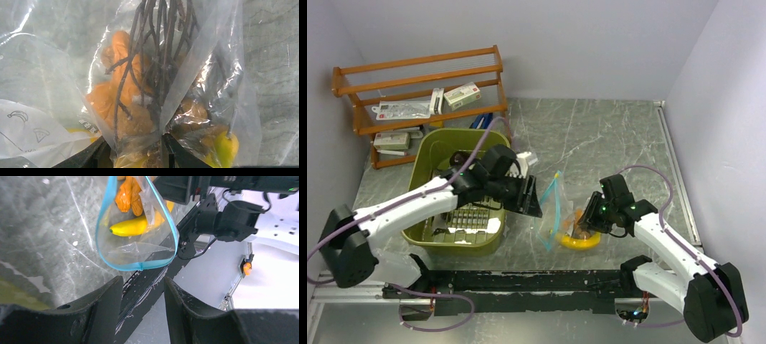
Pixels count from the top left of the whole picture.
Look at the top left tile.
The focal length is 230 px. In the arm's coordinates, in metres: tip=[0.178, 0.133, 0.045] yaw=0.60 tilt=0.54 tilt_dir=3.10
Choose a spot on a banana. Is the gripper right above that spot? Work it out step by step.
Banana: at (226, 150)
Spot straight below the gripper: (139, 135)
Error right in the picture ≈ 0.055 m
Error up in the picture ≈ -0.008 m
Picture right, in the arm's axes = (cos(yaw), sin(yaw)) = (cos(0.60), sin(0.60)) = (0.825, 0.565)
Picture up, in the arm's axes = (-sin(yaw), cos(yaw)) = (-0.565, 0.825)
Move = error right · picture right + error up · picture up = 0.055 · (0.825, 0.565) + (-0.008) · (-0.565, 0.825) = (0.050, 0.024) m
Goal = tip + move = (0.178, 0.133) + (0.050, 0.024) = (0.228, 0.157) m
Length of the move = √(0.050² + 0.024²) = 0.055 m
Lined up (within 0.02 m)? 0.055 ≥ 0.02, so no
